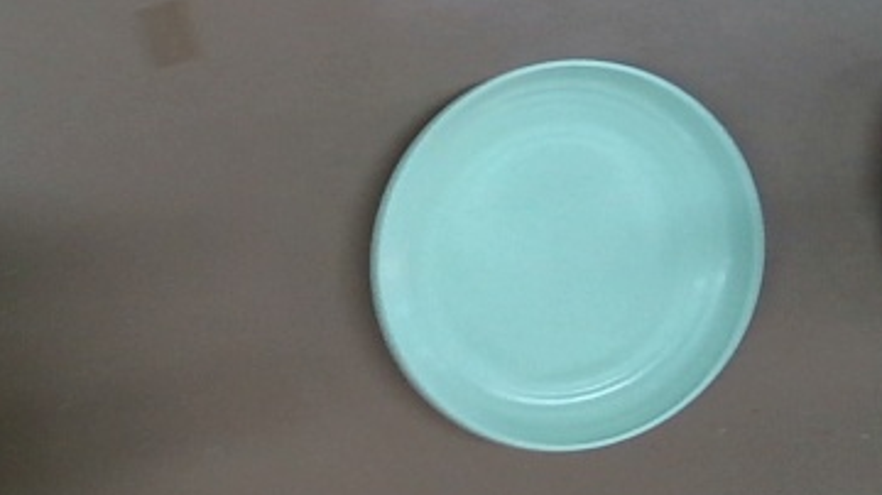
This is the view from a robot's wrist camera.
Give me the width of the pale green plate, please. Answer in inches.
7.9

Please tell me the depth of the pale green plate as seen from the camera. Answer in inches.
19.5

